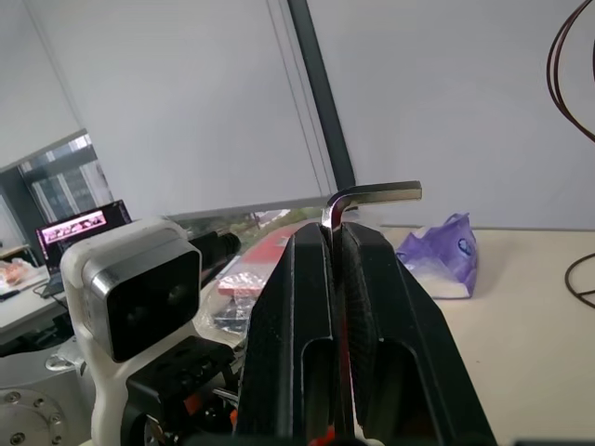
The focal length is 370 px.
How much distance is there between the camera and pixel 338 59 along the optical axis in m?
0.798

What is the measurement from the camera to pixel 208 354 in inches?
6.21

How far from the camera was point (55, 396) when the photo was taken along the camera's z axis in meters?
0.184

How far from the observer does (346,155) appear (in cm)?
89.8

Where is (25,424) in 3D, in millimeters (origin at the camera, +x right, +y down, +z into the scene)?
(-132, 100, 179)

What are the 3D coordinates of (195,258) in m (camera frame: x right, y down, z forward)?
(-0.040, 0.015, 0.153)

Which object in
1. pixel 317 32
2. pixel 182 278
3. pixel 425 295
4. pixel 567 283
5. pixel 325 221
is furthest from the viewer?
pixel 317 32

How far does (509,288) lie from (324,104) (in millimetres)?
610

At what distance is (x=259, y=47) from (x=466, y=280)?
74.6cm

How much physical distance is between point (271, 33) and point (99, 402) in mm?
899

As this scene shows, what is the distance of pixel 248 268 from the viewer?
1.867 ft

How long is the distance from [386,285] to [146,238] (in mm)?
105

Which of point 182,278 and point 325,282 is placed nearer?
point 325,282

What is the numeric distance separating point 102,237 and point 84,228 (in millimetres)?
1318

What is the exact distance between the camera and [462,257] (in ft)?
1.487

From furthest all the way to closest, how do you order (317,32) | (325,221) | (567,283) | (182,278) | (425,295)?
(317,32) > (567,283) > (182,278) > (325,221) > (425,295)

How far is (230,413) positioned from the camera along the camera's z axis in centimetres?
15.0

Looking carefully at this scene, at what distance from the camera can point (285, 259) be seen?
81 millimetres

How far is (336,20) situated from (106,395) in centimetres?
80.7

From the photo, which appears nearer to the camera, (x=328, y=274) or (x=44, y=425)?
(x=328, y=274)

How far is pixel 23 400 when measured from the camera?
0.179m

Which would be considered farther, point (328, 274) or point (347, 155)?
point (347, 155)

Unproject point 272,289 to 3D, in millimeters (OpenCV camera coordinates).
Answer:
(-4, 13, 73)
